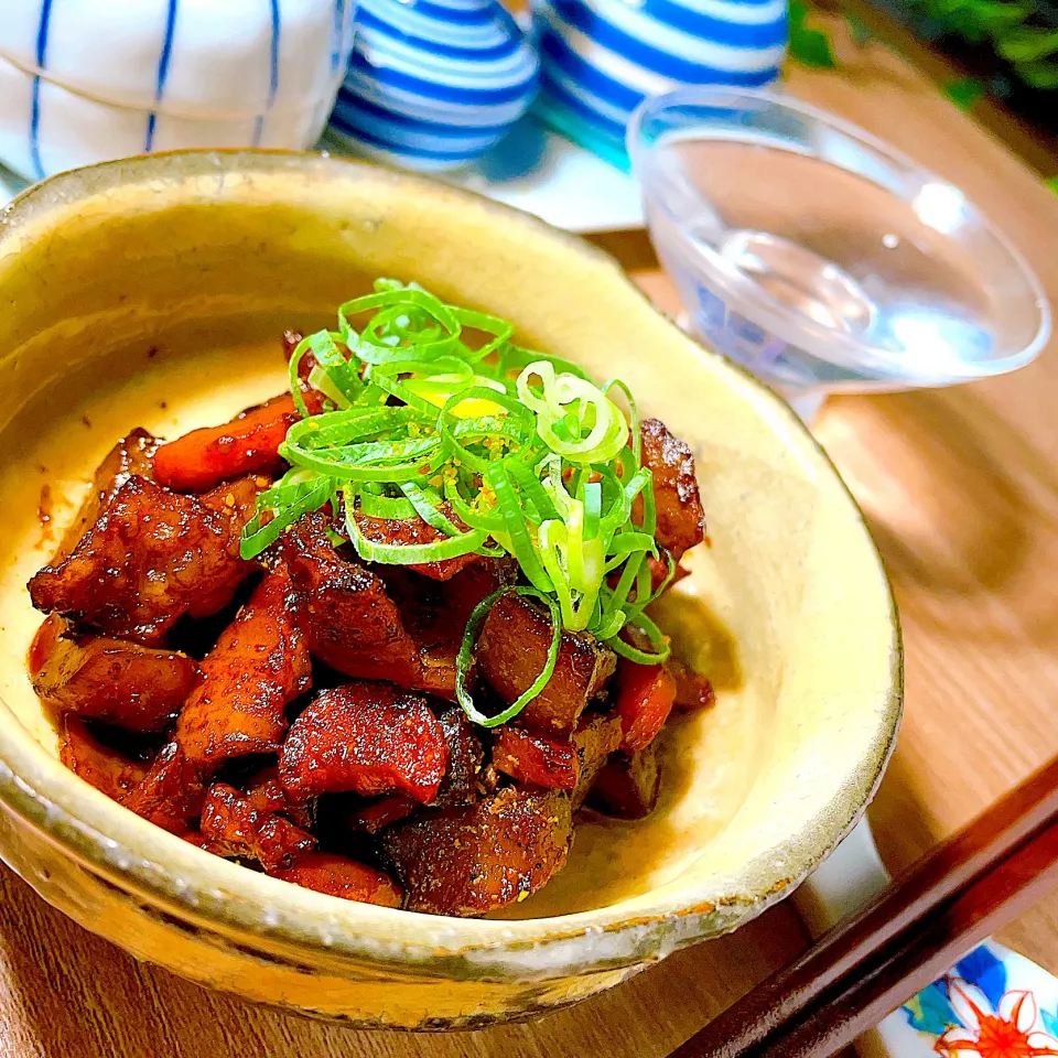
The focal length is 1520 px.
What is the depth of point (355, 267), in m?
0.216
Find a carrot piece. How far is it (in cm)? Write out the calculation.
Pixel: (229, 446)
Opposite edges: (157, 479), (320, 405)
Apparent span = sqrt((320 - 157)**2 + (479 - 405)**2) = 179 px
True span ~ 2.3 cm
Distance from the camera = focal length * true span / apparent span = 1520 * 2.3 / 179 = 19.5 cm
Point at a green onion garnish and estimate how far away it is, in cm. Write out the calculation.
Pixel: (476, 464)
Opposite edges: (301, 342), (668, 649)
Apparent span = sqrt((668 - 301)**2 + (649 - 342)**2) = 478 px
True span ~ 5.8 cm
Distance from the camera = focal length * true span / apparent span = 1520 * 5.8 / 478 = 18.4 cm
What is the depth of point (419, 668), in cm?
17.6
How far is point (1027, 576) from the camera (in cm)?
27.1
